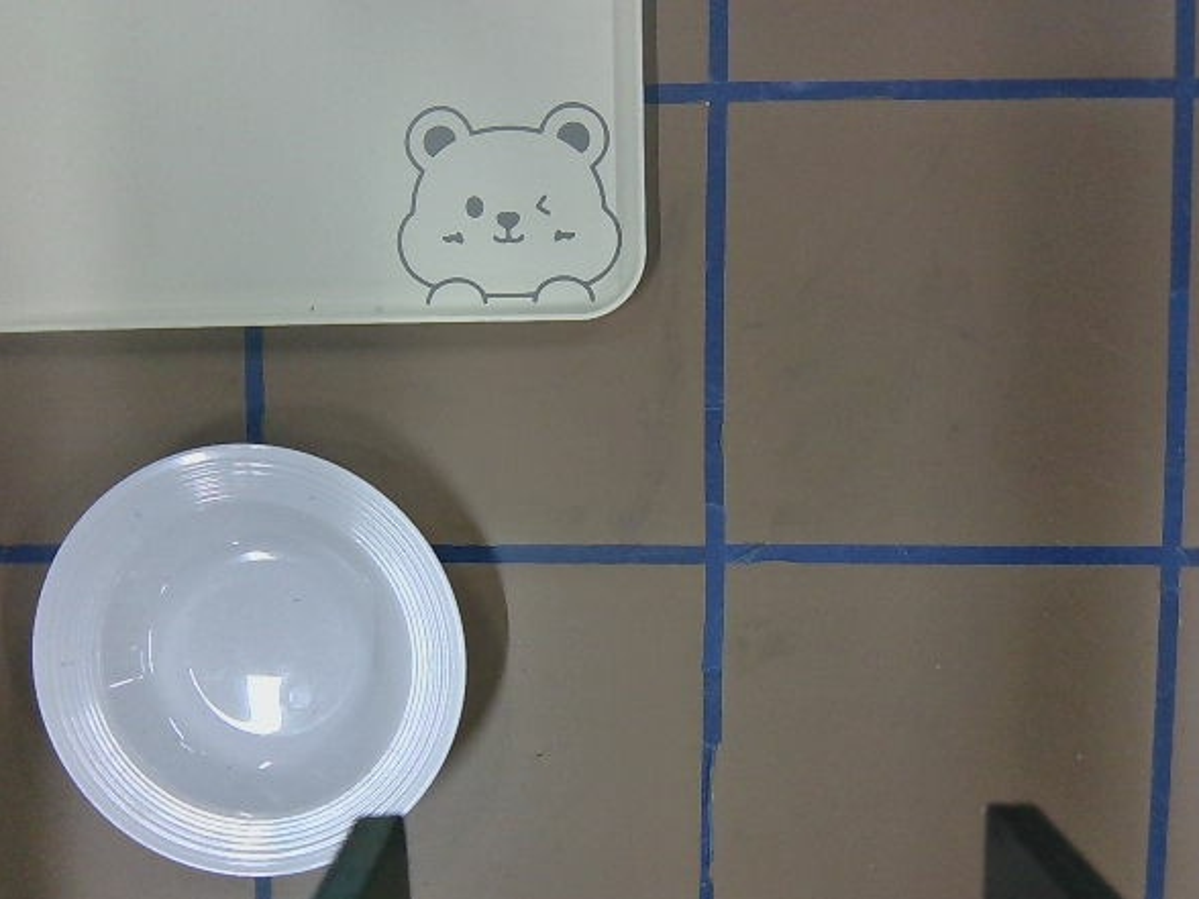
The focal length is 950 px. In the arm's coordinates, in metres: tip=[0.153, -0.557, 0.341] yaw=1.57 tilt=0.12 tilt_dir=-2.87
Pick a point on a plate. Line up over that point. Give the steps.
Plate: pixel (251, 647)
Spot straight below the gripper: (666, 598)
Offset right in the picture ≈ -0.222 m
Offset up in the picture ≈ -0.021 m
Picture right, in the arm's axes = (cos(yaw), sin(yaw)) = (cos(1.57), sin(1.57)) = (0.001, 1.000)
Picture up, in the arm's axes = (-sin(yaw), cos(yaw)) = (-1.000, 0.001)
Move = offset right × picture right + offset up × picture up = -0.222 × (0.001, 1.000) + (-0.021) × (-1.000, 0.001) = (0.021, -0.222) m
Goal = tip + move = (0.153, -0.557) + (0.021, -0.222) = (0.174, -0.779) m
Length of the move = √(0.021² + (-0.222)²) = 0.223 m
Already lined up (within 0.02 m)? 0.223 ≥ 0.02, so no
